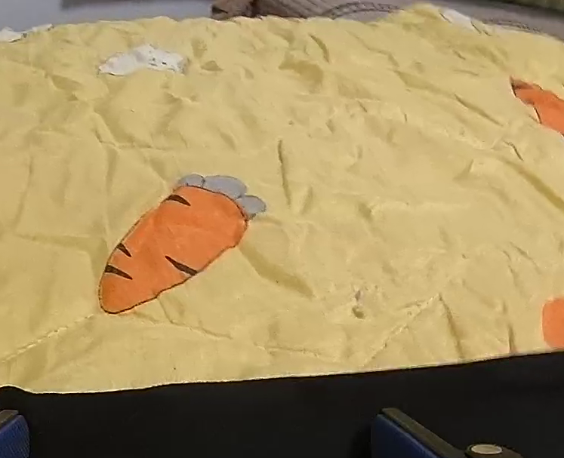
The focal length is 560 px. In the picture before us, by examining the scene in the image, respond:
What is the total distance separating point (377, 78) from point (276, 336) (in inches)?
11.43

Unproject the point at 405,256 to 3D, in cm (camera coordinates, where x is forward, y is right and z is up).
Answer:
(23.4, 5.2, -1.1)

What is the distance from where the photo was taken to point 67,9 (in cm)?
104.3

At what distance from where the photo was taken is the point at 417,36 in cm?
58.8

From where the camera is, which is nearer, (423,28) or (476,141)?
(476,141)

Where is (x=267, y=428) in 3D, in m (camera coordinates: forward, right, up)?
(0.139, -0.003, -0.051)

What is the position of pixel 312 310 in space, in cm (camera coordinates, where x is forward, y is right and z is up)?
(20.2, 1.1, -2.9)

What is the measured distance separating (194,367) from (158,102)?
0.22 metres

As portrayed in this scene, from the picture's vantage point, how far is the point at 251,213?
249 mm

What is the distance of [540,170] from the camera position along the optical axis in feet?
1.07

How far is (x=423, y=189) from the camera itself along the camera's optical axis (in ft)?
0.94

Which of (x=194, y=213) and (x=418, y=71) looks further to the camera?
(x=418, y=71)

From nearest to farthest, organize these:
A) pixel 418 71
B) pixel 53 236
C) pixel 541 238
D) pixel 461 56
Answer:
pixel 53 236 < pixel 541 238 < pixel 418 71 < pixel 461 56

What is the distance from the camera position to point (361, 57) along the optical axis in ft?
1.55

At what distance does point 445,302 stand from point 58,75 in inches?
12.16

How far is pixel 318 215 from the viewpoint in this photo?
0.25 m

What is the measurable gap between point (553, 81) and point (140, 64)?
15.82 inches

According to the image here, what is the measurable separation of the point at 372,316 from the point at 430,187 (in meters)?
0.11

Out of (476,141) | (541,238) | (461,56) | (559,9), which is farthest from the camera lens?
(559,9)

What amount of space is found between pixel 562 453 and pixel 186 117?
264 millimetres

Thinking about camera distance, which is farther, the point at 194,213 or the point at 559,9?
the point at 559,9

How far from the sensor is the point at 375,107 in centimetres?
36.4

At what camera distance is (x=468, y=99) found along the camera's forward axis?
1.353 feet
